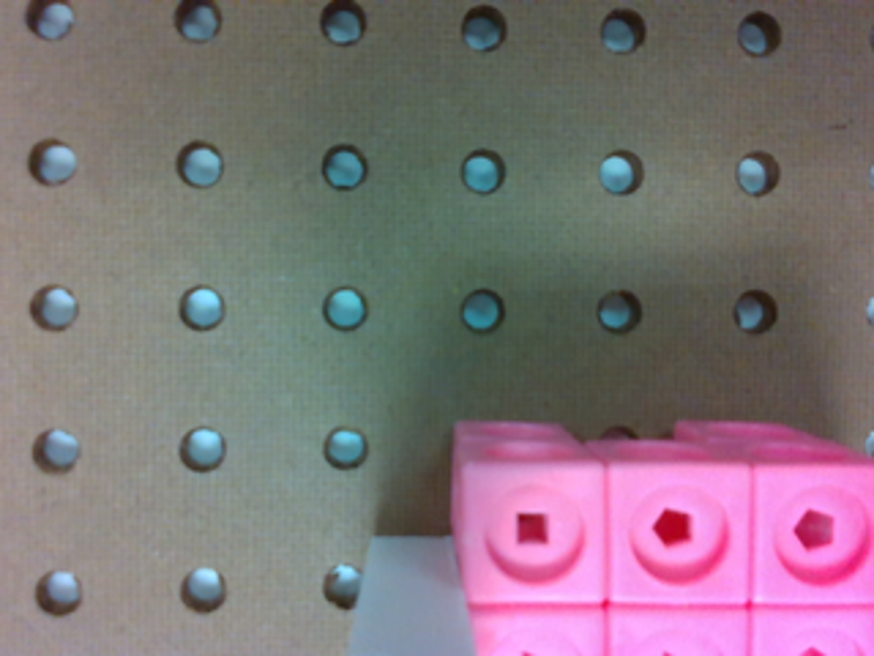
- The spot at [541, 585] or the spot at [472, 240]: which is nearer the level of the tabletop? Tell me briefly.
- The spot at [472, 240] is lower.
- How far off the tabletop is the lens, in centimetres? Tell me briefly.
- It's 15.3 cm up.
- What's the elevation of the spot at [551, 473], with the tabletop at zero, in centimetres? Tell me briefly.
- Its height is 3.7 cm.
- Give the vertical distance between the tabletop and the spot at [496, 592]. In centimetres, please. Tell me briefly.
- Its height is 3.8 cm.
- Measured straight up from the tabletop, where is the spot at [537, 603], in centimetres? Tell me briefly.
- Its height is 3.8 cm.
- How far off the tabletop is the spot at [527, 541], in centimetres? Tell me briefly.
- Its height is 3.6 cm.
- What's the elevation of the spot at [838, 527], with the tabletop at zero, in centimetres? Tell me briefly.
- It's 3.8 cm up.
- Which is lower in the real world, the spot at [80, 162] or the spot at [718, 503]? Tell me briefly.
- It's the spot at [80, 162].
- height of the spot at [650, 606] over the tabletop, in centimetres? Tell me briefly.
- It's 3.8 cm up.
